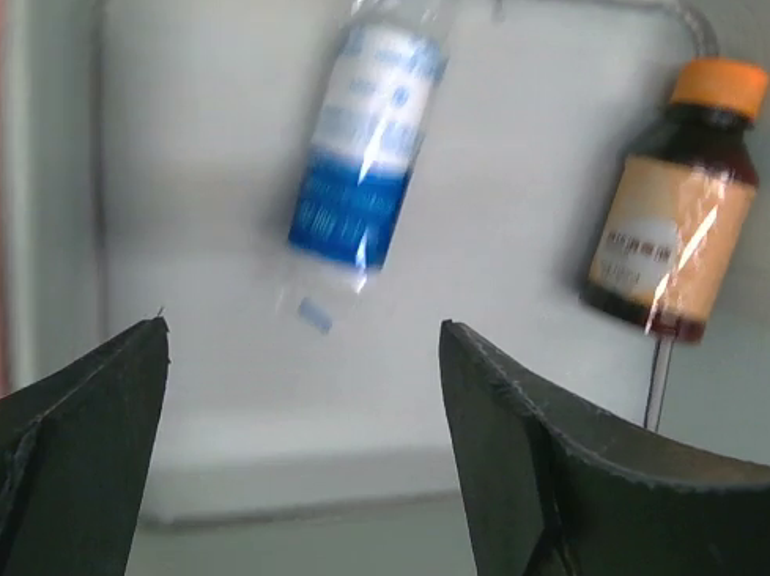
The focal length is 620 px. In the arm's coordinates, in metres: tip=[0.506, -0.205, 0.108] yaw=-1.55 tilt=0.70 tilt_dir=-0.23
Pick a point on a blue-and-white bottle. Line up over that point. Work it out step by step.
Blue-and-white bottle: at (366, 147)
Going straight down, the gripper lands at: (265, 261)
Offset right in the image ~ 0.027 m
Offset up in the image ~ 0.042 m
Image right, in the arm's axes = (cos(yaw), sin(yaw)) = (cos(-1.55), sin(-1.55)) = (0.021, -1.000)
Image up, in the arm's axes = (-sin(yaw), cos(yaw)) = (1.000, 0.021)
Move = offset right * image right + offset up * image up = 0.027 * (0.021, -1.000) + 0.042 * (1.000, 0.021) = (0.043, -0.026) m
Target = tip + move = (0.506, -0.205) + (0.043, -0.026) = (0.549, -0.231) m
Length of the move = sqrt(0.043**2 + (-0.026)**2) = 0.050 m
Lined up to begin with (within 0.02 m)? 0.050 >= 0.02, so no
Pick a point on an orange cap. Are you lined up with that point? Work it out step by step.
Orange cap: at (720, 87)
Going straight down, the gripper lands at: (265, 261)
Offset right in the image ~ 0.155 m
Offset up in the image ~ 0.064 m
Image right, in the arm's axes = (cos(yaw), sin(yaw)) = (cos(-1.55), sin(-1.55)) = (0.021, -1.000)
Image up, in the arm's axes = (-sin(yaw), cos(yaw)) = (1.000, 0.021)
Move = offset right * image right + offset up * image up = 0.155 * (0.021, -1.000) + 0.064 * (1.000, 0.021) = (0.067, -0.154) m
Target = tip + move = (0.506, -0.205) + (0.067, -0.154) = (0.573, -0.359) m
Length of the move = sqrt(0.067**2 + (-0.154)**2) = 0.168 m
Lined up (within 0.02 m)? 0.168 >= 0.02, so no
